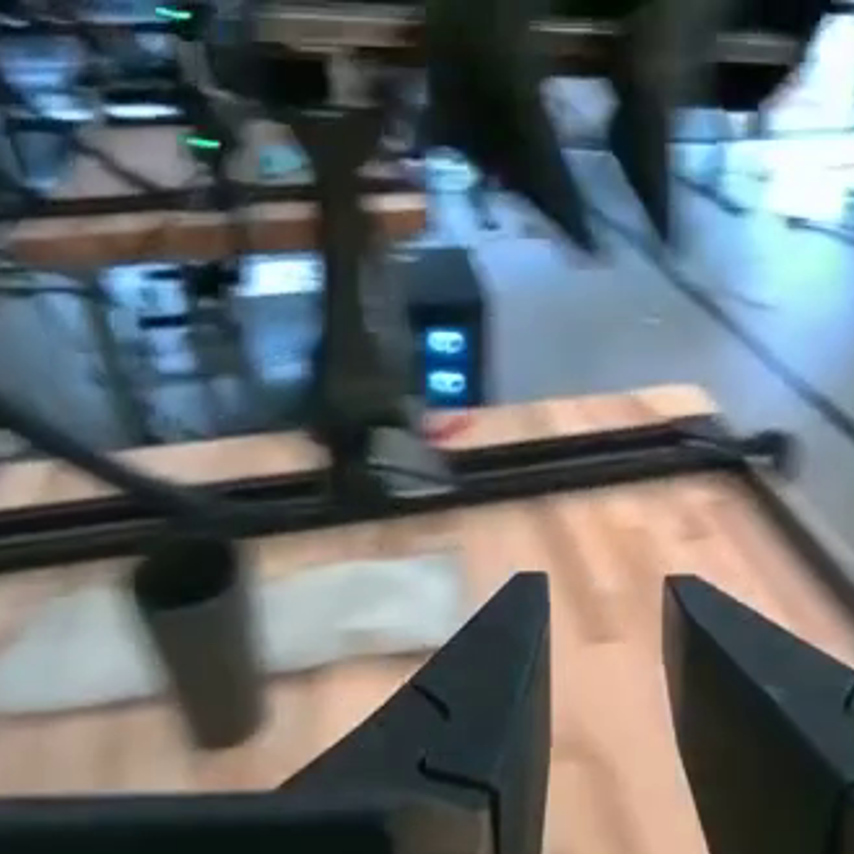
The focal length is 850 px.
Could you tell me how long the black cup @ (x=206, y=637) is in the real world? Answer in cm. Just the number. 14.1
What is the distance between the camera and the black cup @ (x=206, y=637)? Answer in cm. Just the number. 50.0
